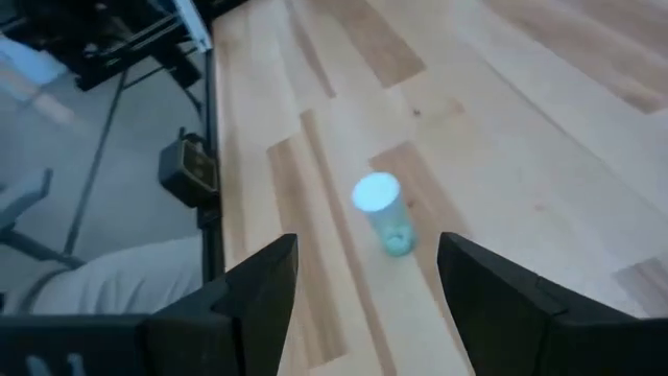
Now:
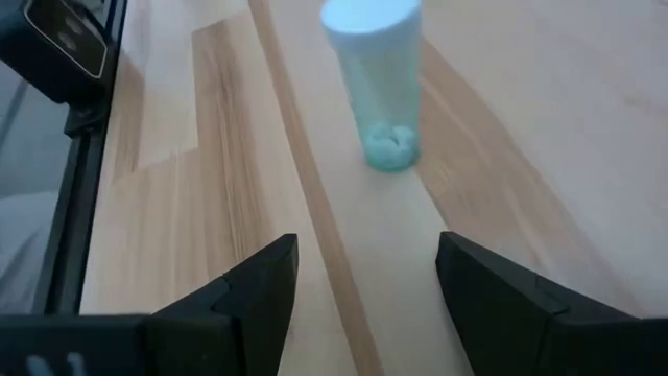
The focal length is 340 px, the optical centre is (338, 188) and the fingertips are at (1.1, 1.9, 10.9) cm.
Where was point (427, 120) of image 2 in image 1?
[419, 220]
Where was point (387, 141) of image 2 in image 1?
[395, 238]
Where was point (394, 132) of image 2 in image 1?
[398, 231]
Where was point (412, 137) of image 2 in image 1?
[409, 232]
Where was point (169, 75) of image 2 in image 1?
[257, 184]
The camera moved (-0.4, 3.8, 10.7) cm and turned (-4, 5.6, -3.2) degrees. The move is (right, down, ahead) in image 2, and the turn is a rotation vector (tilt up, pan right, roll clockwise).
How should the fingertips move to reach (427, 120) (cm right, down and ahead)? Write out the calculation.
Match in image 1: (419, 220)
Lens distortion: small
Corrected for the turn = (419, 220) rotated by (4, -5.6, 3.2) degrees = (383, 199)
Shift in y = 199 - 120 = 79 px
Pixels from centre = 199 - 188 = 11 px
Depth = (focal length * move down - pixels from centre * move ahead) / shift = (340 * 3.8 - 11 * 10.7) / 79 = (1292 - 117.7) / 79 = 1174.3 / 79 = 14.9 cm
Right of the camera = (x - centre x) * depth / focal length = (427 - 338) * 14.9 / 340 = 3.9 cm
Down from the camera = (y - centre y) * depth / focal length = (120 - 188) * 14.9 / 340 = -3.0 cm
From the fingertips = (right, down, depth) - fingertips = (3.9, -3.0, 14.9) - (1.1, 1.9, 10.9) = (2.8, -4.9, 4.0) cm
Between the fingers? no
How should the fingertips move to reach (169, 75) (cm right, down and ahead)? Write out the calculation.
Match in image 1: (257, 184)
Lens distortion: small
Corrected for the turn = (257, 184) rotated by (4, -5.6, 3.2) degrees = (222, 154)
Shift in y = 154 - 75 = 79 px
Pixels from centre = 154 - 188 = -34 px
Depth = (focal length * move down - pixels from centre * move ahead) / shift = (340 * 3.8 - (-34) * 10.7) / 79 = (1292 - (-363.8)) / 79 = 1655.8 / 79 = 21.0 cm
Right of the camera = (x - centre x) * depth / focal length = (169 - 338) * 21.0 / 340 = -10.4 cm
Down from the camera = (y - centre y) * depth / focal length = (75 - 188) * 21.0 / 340 = -7.0 cm
From the fingertips = (right, down, depth) - fingertips = (-10.4, -7.0, 21.0) - (1.1, 1.9, 10.9) = (-11.5, -8.9, 10.1) cm
Between the fingers? no
